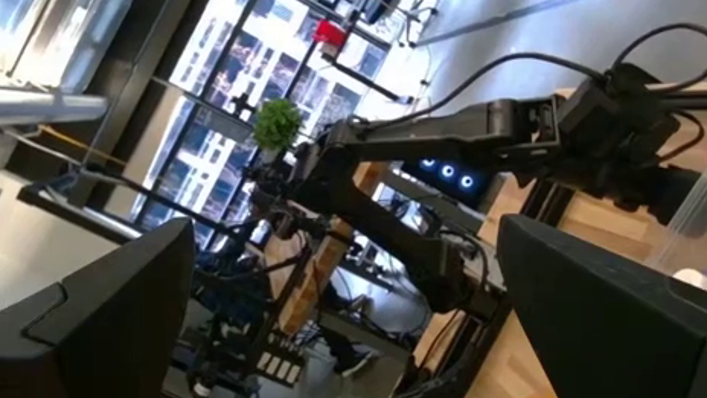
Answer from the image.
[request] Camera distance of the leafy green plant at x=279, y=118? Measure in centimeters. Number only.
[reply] 189.1
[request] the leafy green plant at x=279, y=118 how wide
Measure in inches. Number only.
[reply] 7.0
